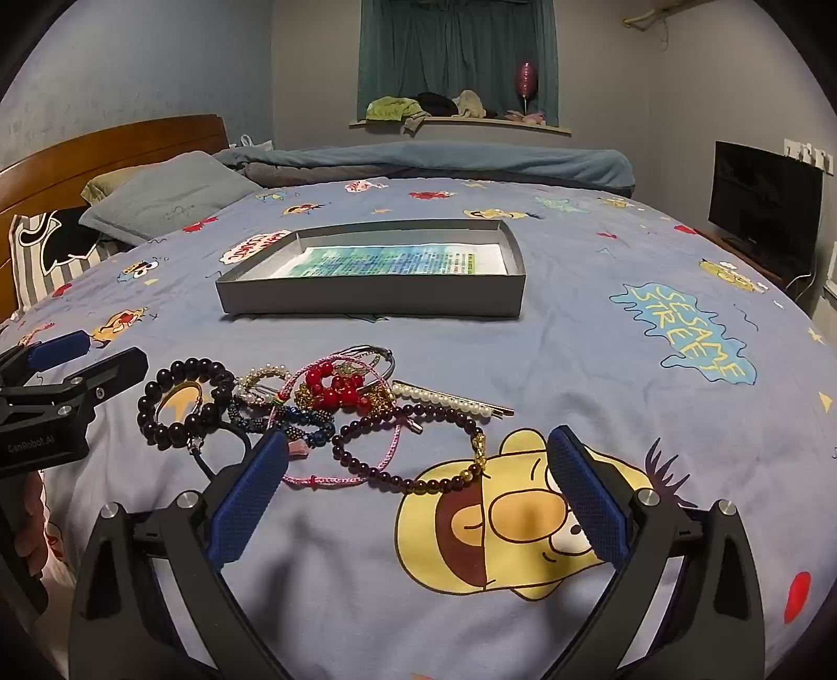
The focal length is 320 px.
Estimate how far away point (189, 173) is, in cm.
89.0
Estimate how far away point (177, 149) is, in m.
1.071
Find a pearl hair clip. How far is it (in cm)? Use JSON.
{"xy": [450, 400], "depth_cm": 17.0}
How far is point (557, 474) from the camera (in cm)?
10.1
